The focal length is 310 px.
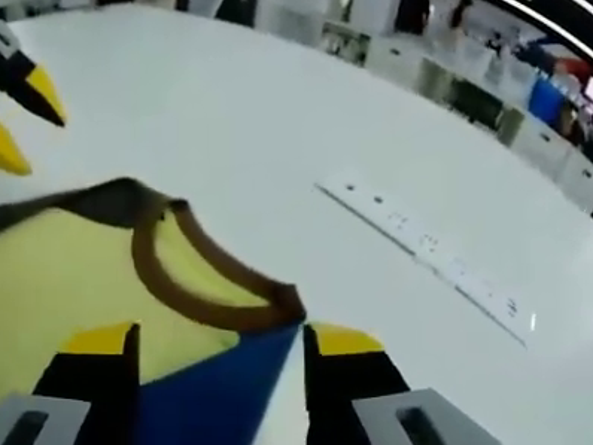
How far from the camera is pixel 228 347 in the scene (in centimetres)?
18.0

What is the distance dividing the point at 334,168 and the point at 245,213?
14.2 centimetres

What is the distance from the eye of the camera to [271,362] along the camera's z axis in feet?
0.589

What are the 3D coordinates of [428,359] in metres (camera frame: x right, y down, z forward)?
(0.106, 0.104, 0.212)

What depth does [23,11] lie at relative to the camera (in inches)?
104.14

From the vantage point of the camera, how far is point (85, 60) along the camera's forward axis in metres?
0.486

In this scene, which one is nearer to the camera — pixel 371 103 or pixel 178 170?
pixel 178 170

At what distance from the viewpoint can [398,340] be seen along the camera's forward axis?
219 millimetres

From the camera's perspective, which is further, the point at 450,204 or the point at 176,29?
the point at 176,29

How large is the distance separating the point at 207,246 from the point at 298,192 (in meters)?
0.118

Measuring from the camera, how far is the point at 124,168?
0.274 metres

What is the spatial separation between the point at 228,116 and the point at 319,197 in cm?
18.5

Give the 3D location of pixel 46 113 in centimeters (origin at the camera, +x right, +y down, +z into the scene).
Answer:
(-17.1, -7.4, 15.9)

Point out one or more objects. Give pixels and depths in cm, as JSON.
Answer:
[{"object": "yellow-and-blue brown-collared shirt", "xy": [33, 305], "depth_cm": 14.7}, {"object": "white tabletop", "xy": [197, 127], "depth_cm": 36.7}]

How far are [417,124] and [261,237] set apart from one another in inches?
18.52

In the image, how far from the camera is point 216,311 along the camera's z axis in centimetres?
19.6

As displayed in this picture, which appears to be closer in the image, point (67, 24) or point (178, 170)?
point (178, 170)

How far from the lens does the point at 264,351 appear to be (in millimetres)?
183
